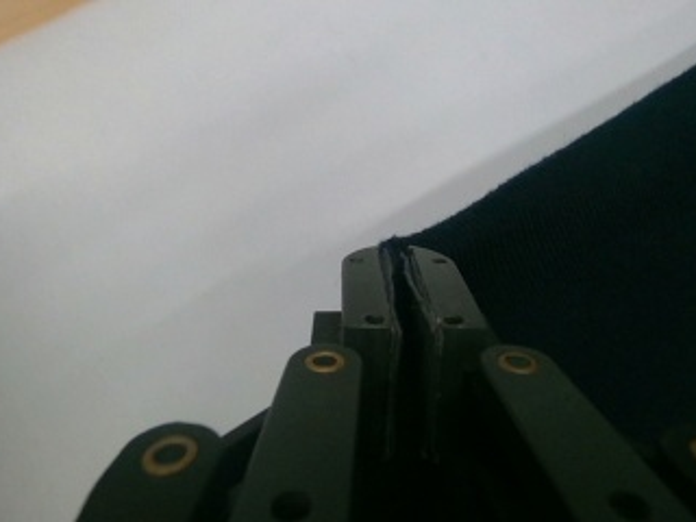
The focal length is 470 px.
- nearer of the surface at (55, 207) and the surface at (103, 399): The surface at (103, 399)
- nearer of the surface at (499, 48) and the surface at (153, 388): The surface at (153, 388)
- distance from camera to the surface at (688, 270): 5.2 in
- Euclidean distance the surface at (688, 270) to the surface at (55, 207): 7.9 in
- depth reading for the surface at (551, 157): 5.9 in
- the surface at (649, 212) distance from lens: 5.6 in
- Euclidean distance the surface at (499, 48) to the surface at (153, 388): 6.7 in
